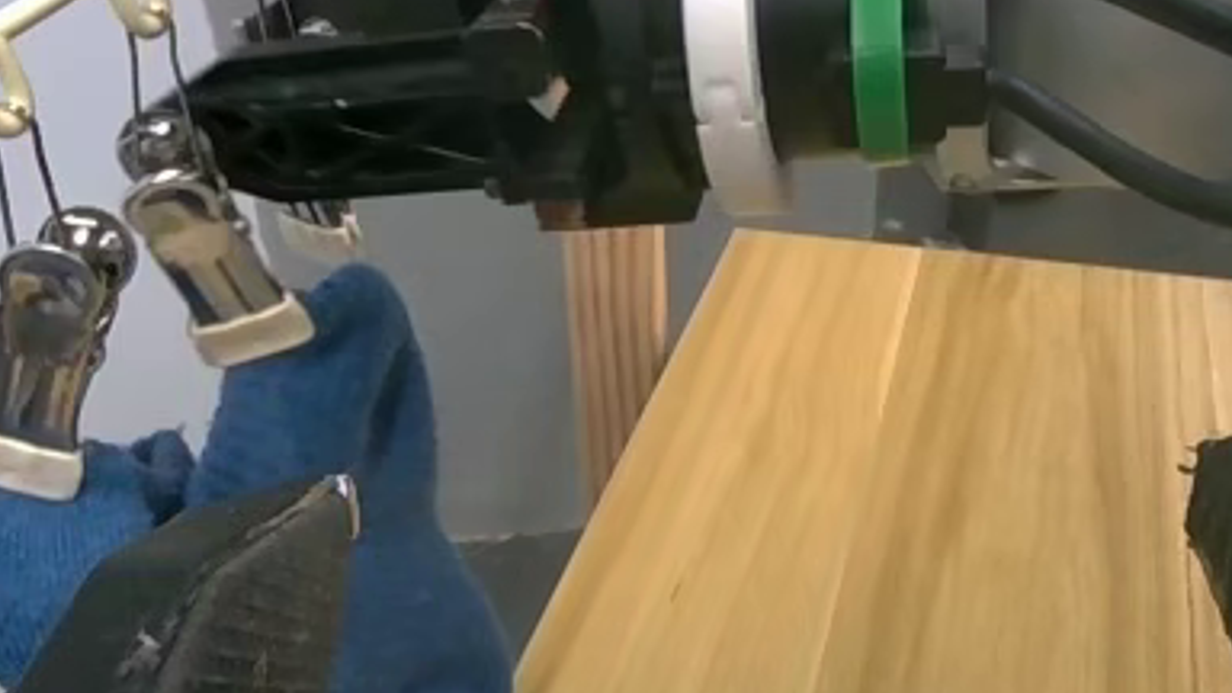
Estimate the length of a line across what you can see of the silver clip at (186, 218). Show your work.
Actual size ≈ 4.6 cm
Edges: (132, 124), (265, 355)
Size in the image = √((265 − 132)² + (355 − 124)²) = 267 px
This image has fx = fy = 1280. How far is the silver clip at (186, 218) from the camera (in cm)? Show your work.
Distance = focal length × actual size / size in the image = 1280 × 4.6 / 267 = 22.1 cm
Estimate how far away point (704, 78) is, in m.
0.187
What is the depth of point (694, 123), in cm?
19.3
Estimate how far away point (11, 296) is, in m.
0.188
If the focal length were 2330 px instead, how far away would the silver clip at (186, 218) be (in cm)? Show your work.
Distance = focal length × actual size / size in the image = 2330 × 4.6 / 267 = 40.1 cm
